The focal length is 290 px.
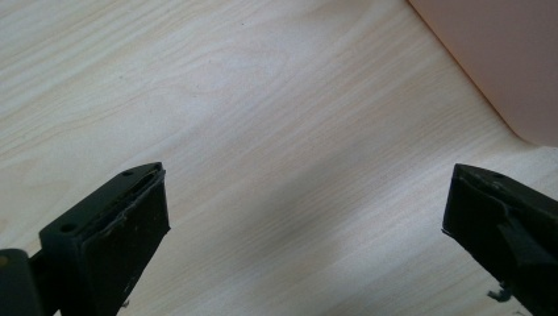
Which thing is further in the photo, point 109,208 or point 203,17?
point 203,17

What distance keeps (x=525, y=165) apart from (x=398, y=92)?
77 millimetres

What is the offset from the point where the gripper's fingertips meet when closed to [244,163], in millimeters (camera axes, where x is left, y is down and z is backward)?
(29, -4, -42)

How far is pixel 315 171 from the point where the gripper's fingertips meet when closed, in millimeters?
41

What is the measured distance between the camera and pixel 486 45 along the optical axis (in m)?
0.13

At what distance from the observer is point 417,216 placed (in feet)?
0.49

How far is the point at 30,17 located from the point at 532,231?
24.8 centimetres

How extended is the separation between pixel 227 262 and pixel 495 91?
163 mm

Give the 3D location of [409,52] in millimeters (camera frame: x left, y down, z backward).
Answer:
(-72, -59, -157)

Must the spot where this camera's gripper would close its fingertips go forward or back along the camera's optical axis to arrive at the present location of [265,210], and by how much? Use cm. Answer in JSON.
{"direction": "forward", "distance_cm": 4.0}

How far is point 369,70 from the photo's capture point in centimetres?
15.7

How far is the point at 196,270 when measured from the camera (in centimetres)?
15.2

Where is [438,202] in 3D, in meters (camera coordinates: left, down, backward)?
(-0.084, 0.023, -0.150)

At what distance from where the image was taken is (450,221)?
89mm

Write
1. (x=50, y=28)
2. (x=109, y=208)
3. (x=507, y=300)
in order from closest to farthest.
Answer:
1. (x=109, y=208)
2. (x=507, y=300)
3. (x=50, y=28)

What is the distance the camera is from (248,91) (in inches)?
6.25

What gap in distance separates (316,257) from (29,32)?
0.21 meters

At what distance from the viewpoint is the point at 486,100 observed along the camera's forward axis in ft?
0.50

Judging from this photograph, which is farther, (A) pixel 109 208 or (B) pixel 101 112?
(B) pixel 101 112

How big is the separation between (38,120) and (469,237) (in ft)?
0.70

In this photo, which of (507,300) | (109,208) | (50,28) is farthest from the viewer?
(50,28)

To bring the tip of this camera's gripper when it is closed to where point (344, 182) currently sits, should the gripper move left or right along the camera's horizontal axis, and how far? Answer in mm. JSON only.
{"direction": "right", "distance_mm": 25}

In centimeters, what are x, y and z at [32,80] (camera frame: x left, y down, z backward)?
(14.3, -4.5, -16.4)

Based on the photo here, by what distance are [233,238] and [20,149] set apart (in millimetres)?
133

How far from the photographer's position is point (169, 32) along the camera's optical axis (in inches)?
6.42

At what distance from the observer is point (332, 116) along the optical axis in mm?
156
